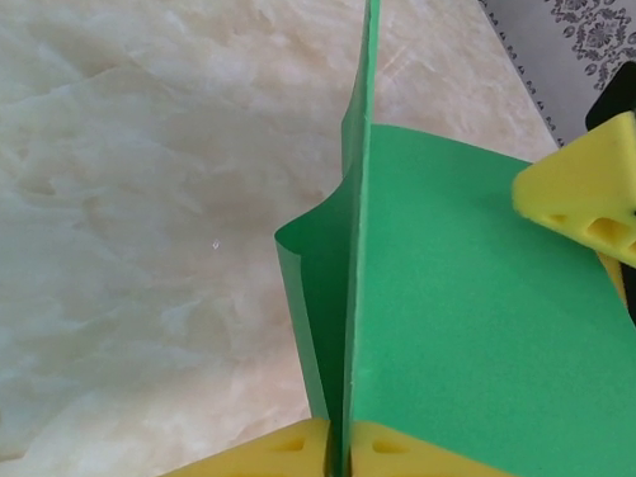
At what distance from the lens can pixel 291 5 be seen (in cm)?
39.6

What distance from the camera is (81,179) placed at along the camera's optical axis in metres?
0.238

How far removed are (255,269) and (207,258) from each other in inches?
1.06

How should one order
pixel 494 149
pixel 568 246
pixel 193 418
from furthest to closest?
pixel 494 149
pixel 193 418
pixel 568 246

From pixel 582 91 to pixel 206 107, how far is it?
53.8cm

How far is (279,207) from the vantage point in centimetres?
29.9

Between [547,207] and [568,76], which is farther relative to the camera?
[568,76]

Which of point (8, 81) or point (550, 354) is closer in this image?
point (550, 354)

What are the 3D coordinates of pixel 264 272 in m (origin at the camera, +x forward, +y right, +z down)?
(0.272, -0.029, 0.018)

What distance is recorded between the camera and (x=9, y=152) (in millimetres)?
225

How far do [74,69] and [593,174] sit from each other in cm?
24.8

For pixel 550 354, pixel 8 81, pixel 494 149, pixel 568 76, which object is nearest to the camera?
pixel 550 354

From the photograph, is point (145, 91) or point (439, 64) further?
point (439, 64)

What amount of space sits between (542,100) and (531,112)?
0.380 ft

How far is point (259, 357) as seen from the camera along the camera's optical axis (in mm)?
248

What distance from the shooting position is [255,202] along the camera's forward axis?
290 millimetres

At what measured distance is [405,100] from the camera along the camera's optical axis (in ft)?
1.407

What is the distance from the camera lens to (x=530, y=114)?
1.867 ft

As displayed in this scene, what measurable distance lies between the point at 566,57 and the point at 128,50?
1.877ft

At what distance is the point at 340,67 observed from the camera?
397 mm

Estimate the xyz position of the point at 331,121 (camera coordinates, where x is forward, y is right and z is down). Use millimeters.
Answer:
(362, 10, -84)

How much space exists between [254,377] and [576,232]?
0.530 feet

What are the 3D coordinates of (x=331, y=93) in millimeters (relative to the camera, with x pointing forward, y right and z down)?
(376, 11, -107)
